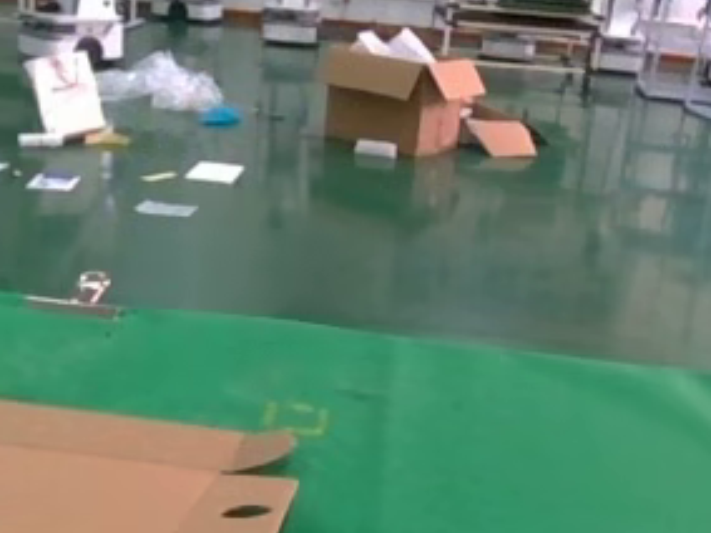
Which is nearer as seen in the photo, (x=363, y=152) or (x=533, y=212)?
(x=533, y=212)

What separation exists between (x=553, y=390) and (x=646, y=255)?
302.1 cm

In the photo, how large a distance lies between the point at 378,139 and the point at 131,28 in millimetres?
2569

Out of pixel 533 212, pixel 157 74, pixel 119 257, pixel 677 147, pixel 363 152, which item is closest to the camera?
pixel 119 257

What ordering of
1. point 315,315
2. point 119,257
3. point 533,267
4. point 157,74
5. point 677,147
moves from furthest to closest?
1. point 157,74
2. point 677,147
3. point 533,267
4. point 119,257
5. point 315,315

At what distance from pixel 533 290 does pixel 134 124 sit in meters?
2.138

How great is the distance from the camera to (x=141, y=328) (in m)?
0.727

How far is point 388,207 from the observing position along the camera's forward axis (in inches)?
145.94

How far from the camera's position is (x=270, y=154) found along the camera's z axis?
418.1cm

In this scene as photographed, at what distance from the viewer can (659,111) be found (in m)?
5.294

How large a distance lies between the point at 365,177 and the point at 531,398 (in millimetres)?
3395

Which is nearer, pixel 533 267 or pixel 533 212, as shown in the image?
pixel 533 267

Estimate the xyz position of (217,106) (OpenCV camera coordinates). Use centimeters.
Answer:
(-65.1, -74.4, 471.7)

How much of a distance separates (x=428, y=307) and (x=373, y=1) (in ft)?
12.202

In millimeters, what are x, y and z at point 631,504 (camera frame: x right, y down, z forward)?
(159, 137, 558)

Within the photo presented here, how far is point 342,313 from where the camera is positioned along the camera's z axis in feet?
9.285

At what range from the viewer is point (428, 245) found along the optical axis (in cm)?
339.8

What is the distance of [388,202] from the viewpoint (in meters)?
3.766

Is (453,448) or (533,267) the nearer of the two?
(453,448)

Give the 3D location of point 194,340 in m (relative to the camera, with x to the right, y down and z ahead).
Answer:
(-0.117, 0.054, 0.715)

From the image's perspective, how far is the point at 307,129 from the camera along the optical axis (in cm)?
461.9

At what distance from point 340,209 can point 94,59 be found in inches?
98.46

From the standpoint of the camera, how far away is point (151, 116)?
4561 mm
